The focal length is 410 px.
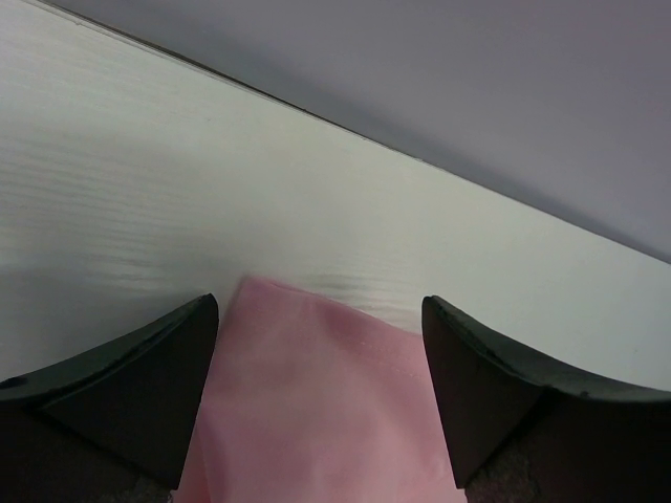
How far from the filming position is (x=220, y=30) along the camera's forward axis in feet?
0.46

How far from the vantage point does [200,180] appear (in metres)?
0.15

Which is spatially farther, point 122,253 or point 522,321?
point 522,321

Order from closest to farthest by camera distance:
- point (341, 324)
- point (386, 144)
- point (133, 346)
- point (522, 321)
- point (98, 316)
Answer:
1. point (133, 346)
2. point (98, 316)
3. point (341, 324)
4. point (386, 144)
5. point (522, 321)

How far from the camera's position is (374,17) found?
13.3 cm

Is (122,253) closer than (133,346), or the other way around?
(133,346)

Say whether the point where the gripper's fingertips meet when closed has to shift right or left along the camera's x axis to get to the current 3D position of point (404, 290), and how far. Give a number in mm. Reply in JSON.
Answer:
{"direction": "right", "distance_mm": 40}

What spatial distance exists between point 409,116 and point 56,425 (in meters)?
0.17

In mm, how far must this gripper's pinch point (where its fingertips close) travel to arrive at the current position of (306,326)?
25

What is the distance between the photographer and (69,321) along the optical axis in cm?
12.5

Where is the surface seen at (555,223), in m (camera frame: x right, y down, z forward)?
(0.154, -0.023, 0.284)

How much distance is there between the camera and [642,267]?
37.6 cm

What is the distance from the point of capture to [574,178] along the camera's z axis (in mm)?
237

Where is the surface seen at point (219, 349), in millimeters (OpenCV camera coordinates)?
(-42, 34, 151)

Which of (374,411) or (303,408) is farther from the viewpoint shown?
(374,411)

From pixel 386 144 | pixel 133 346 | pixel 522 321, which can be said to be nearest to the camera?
pixel 133 346

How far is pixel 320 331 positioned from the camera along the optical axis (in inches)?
6.86

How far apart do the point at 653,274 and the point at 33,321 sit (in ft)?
1.58

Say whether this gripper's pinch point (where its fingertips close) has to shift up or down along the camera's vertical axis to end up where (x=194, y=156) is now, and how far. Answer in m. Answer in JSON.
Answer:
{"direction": "up", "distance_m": 0.052}

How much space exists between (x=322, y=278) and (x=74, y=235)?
92 mm

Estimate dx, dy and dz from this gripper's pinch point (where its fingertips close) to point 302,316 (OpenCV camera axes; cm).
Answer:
(-0.8, 0.8, 1.9)

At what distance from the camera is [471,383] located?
96mm

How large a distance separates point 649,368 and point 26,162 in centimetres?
49.5

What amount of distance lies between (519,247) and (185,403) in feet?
0.72

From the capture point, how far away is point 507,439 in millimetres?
76

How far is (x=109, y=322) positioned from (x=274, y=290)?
5.8cm

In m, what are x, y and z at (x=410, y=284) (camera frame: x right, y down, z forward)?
(0.038, 0.014, 0.206)
